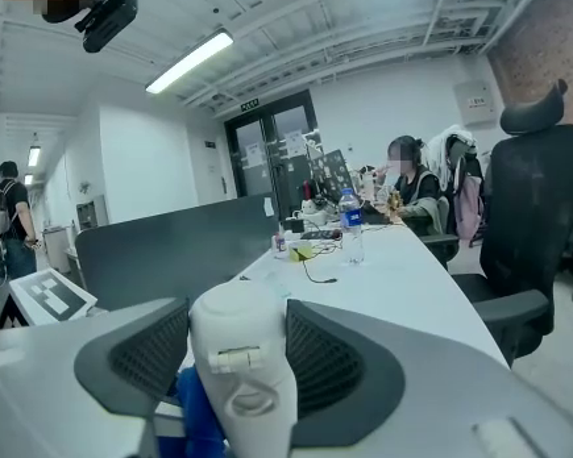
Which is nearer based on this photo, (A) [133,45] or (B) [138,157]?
(A) [133,45]

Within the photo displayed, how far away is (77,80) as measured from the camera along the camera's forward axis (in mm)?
1163

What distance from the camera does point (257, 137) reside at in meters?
3.588

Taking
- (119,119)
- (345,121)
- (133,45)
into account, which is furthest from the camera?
(345,121)

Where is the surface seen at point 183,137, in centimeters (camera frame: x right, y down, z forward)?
(-158.0, -144.6, 265.7)

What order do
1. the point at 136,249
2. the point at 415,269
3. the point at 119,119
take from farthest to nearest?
1. the point at 119,119
2. the point at 415,269
3. the point at 136,249

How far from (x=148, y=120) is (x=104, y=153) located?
2.727 feet

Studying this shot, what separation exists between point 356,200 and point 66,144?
415.2 cm

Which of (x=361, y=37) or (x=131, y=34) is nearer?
(x=131, y=34)

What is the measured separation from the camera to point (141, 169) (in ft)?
6.440

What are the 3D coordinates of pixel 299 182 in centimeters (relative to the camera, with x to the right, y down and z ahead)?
(24.7, -82.1, 352.5)

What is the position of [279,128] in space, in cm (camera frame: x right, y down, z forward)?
(-6.5, -182.1, 338.6)

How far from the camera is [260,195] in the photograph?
2.506 feet

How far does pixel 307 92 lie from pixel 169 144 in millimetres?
2461

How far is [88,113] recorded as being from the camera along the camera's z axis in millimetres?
1424

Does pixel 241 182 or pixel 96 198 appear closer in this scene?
pixel 96 198

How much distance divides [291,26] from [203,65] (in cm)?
123.7

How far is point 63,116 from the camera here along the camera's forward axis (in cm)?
150.4

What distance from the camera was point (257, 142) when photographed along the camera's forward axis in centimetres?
361.8

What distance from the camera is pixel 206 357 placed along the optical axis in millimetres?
92

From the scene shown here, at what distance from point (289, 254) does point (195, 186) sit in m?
2.700

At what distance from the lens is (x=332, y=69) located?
2445mm

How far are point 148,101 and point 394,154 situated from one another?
2960 mm
